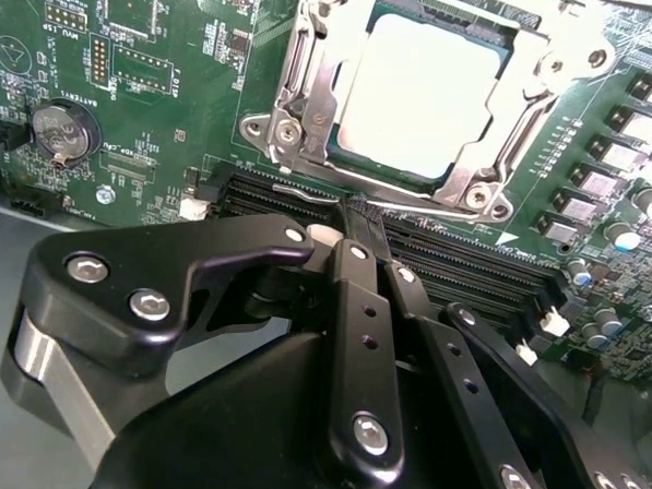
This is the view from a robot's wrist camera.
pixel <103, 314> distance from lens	6.8 cm
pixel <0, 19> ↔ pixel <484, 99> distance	15.7 cm
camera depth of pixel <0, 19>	13.9 cm
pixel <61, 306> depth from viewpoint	6.8 cm
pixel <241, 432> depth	6.4 cm
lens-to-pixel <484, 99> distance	13.2 cm
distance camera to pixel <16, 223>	17.3 cm
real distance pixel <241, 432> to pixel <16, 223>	16.1 cm
